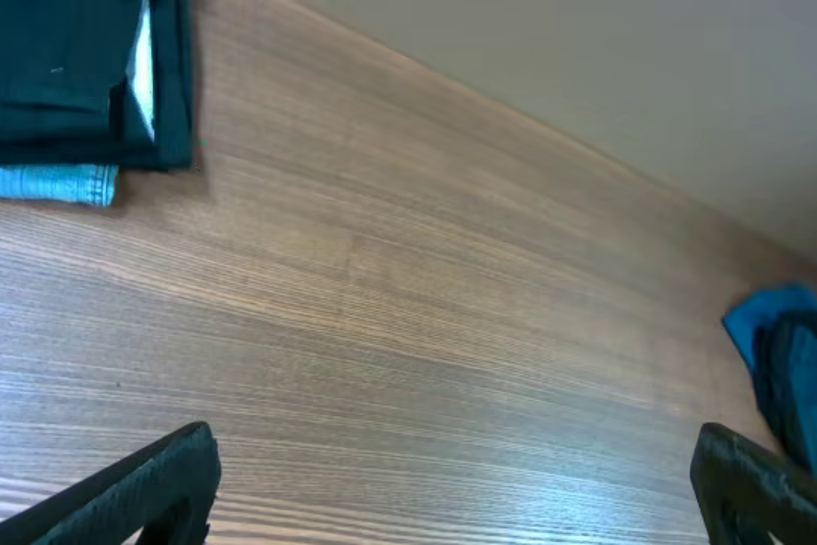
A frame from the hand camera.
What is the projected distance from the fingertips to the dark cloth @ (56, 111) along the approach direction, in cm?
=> About 22.2 centimetres
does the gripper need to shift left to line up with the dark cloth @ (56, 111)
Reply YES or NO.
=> YES
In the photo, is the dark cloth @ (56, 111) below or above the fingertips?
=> Above
